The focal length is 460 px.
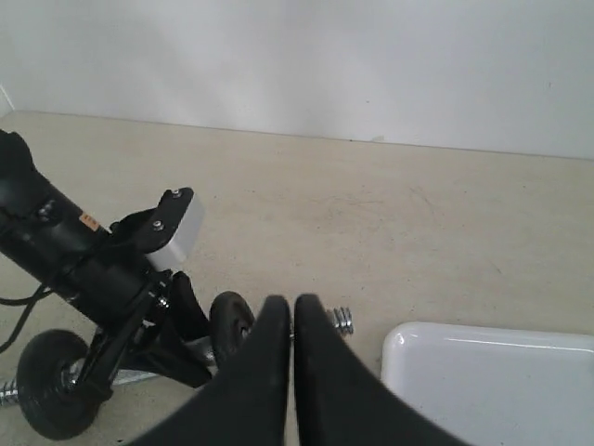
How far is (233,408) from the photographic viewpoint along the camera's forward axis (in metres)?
0.068

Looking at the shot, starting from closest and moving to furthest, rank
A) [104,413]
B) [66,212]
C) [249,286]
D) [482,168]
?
1. [66,212]
2. [104,413]
3. [249,286]
4. [482,168]

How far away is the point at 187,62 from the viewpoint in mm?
703

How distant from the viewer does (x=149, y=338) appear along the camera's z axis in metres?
0.344

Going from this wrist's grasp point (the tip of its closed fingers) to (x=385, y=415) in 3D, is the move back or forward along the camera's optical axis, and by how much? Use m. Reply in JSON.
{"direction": "back", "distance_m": 0.054}

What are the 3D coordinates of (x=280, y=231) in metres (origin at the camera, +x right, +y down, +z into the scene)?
(-0.018, 0.038, 0.568)

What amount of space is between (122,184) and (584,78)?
62.5 centimetres

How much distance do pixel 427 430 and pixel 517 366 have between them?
0.382 m

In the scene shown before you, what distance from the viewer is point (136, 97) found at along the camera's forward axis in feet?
2.603

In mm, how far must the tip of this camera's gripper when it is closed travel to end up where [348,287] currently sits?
372

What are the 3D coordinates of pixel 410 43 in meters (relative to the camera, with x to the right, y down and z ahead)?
(0.141, -0.193, 0.562)

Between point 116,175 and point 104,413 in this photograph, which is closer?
point 104,413

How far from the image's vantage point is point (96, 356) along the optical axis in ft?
1.086

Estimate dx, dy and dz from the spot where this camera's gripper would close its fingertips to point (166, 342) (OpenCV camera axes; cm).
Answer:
(-9.6, 7.4, 22.7)

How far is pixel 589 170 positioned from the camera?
0.568 m

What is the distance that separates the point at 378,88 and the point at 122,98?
45.7cm

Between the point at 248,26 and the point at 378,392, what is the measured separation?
2.029 ft

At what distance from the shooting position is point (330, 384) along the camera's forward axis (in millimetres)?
75

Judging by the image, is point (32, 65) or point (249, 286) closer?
point (249, 286)

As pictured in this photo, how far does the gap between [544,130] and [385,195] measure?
210mm

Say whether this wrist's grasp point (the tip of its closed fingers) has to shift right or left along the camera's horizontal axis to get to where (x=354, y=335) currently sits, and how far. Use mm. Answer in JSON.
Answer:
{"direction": "right", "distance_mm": 56}

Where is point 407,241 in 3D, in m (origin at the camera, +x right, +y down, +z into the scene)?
(0.128, 0.045, 0.522)

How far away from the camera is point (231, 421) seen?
0.064 m

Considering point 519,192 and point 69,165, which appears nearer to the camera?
point 519,192

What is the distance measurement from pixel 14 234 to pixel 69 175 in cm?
47.6

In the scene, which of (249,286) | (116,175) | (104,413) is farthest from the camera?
(116,175)

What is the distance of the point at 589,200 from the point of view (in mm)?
528
